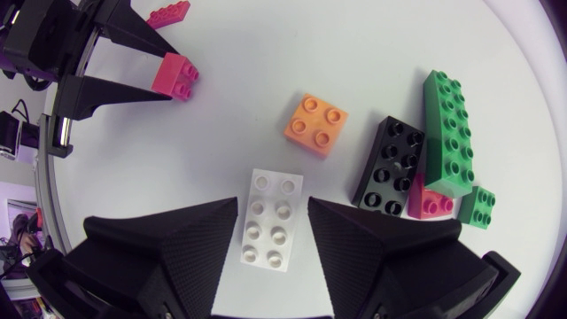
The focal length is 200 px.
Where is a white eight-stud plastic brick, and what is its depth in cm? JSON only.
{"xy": [269, 220], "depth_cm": 13.8}
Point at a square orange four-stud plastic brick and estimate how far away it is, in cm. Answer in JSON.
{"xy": [316, 124], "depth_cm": 12.2}
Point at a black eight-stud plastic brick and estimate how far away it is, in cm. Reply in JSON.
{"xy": [389, 164], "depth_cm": 11.2}
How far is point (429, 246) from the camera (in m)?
0.046
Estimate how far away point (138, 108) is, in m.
0.173
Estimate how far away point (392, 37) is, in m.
0.144
